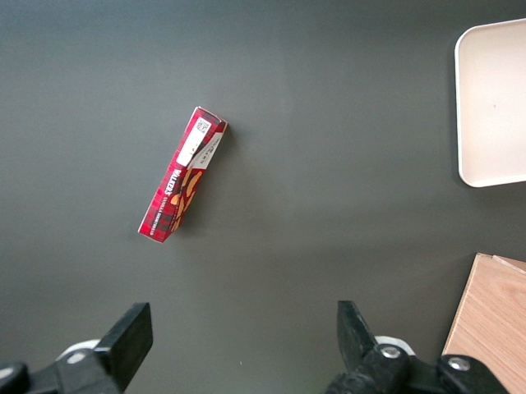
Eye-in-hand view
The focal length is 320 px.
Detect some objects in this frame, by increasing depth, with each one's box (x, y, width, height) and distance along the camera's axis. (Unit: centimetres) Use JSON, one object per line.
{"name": "red cookie box", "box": [138, 107, 90, 135], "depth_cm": 45.2}
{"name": "white plastic tray", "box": [455, 19, 71, 168], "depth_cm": 52.9}

